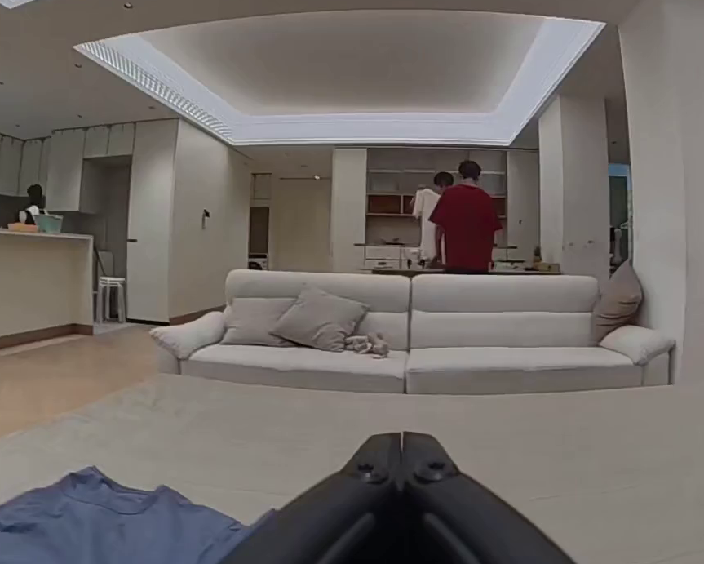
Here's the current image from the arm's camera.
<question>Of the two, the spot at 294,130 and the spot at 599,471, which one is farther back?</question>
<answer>the spot at 294,130</answer>
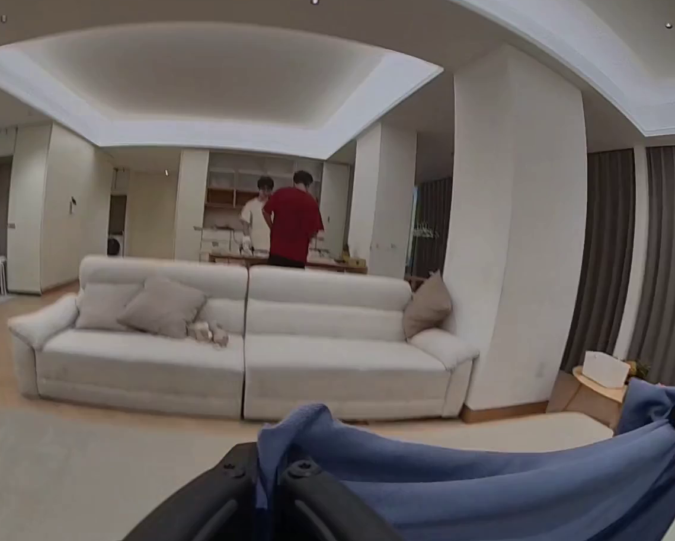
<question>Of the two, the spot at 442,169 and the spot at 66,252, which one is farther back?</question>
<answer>the spot at 442,169</answer>
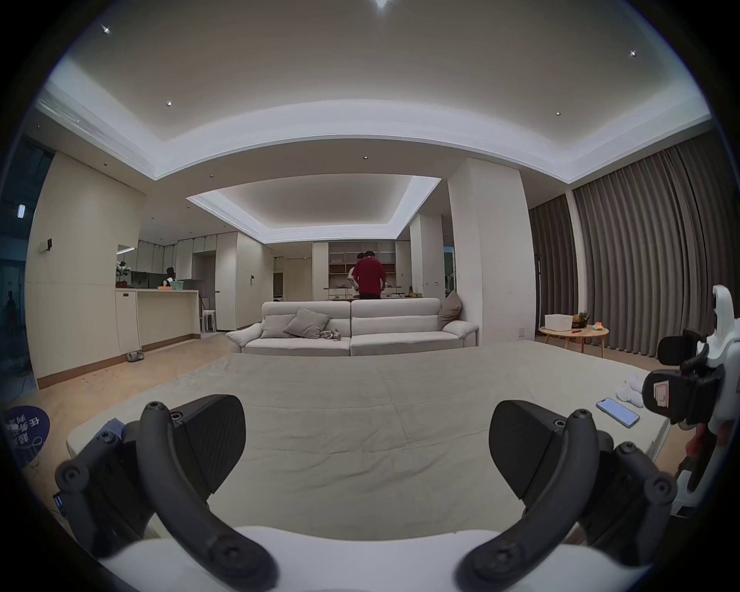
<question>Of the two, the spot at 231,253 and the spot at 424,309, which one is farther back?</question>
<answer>the spot at 231,253</answer>
